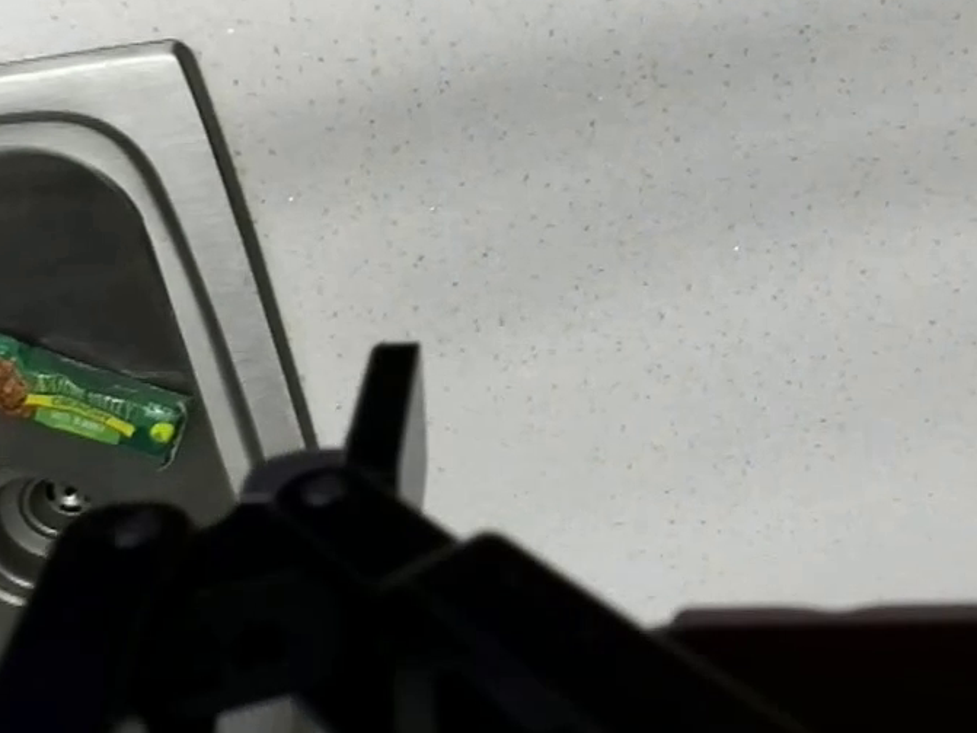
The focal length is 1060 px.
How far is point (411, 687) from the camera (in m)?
0.096
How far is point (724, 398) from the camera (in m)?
0.556
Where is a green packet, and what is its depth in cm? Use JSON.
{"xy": [29, 383], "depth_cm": 64.7}
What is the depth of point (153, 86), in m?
0.472
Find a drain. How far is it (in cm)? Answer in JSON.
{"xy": [24, 507], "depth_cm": 74.8}
